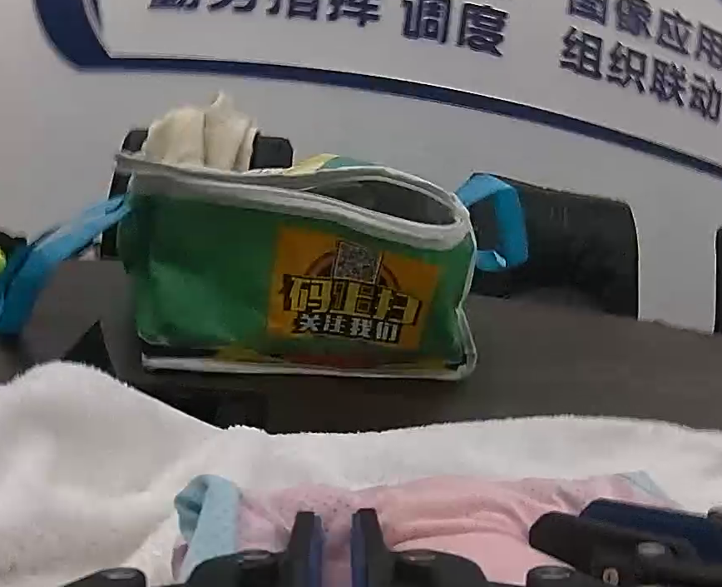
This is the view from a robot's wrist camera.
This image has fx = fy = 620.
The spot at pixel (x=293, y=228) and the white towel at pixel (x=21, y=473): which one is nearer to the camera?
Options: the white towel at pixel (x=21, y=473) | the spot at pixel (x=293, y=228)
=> the white towel at pixel (x=21, y=473)
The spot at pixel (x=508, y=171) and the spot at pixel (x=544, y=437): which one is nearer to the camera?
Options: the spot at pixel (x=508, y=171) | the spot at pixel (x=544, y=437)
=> the spot at pixel (x=544, y=437)
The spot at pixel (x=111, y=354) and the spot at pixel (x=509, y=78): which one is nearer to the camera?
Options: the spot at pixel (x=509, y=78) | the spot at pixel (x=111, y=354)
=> the spot at pixel (x=111, y=354)
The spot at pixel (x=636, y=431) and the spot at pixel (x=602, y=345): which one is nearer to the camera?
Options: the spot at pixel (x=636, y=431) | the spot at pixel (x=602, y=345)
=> the spot at pixel (x=636, y=431)
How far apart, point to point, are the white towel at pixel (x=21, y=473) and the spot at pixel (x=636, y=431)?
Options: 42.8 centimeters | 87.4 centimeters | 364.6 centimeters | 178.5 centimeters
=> 42.8 centimeters
